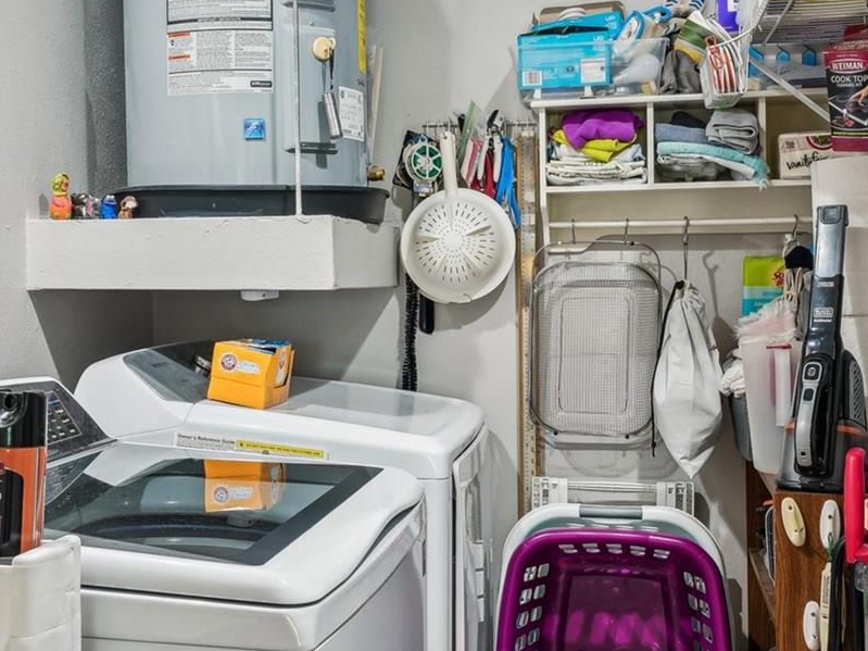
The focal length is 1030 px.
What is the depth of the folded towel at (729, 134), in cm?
247.3
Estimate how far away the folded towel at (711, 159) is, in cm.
245.3
